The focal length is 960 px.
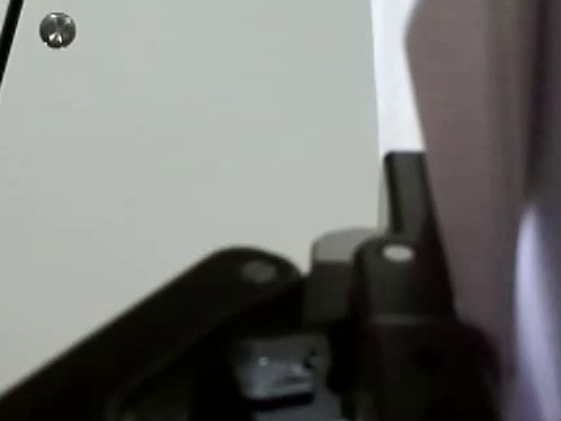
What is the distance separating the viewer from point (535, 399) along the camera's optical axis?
4.58 inches

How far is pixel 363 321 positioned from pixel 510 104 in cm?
3.2

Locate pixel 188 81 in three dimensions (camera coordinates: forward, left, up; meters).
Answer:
(1.812, 0.177, 0.246)

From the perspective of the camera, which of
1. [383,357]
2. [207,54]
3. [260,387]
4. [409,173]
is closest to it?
[383,357]

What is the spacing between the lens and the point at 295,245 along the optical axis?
6.207 ft

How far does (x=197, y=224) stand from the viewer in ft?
6.082

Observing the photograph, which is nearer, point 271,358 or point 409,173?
point 271,358

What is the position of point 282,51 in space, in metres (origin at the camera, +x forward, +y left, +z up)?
(1.833, -0.003, 0.307)

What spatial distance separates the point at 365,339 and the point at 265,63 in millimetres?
1747

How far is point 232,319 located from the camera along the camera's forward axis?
4.47 inches

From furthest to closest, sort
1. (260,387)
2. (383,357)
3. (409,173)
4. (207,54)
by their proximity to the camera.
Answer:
(207,54) → (409,173) → (260,387) → (383,357)

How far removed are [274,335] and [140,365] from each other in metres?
0.019

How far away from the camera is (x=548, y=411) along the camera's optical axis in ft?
0.372

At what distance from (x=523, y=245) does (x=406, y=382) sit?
32 millimetres

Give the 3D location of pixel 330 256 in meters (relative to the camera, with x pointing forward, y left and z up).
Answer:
(0.138, -0.007, -0.006)

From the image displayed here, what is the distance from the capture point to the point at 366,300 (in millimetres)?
119

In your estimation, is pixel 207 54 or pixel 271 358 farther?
pixel 207 54

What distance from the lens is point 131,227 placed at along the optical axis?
72.26 inches

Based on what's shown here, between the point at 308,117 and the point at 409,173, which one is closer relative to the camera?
the point at 409,173

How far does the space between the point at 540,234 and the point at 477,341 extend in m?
0.022

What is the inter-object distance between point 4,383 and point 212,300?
1839 millimetres

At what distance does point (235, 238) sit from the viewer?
1.870 m

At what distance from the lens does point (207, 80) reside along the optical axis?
181.7cm
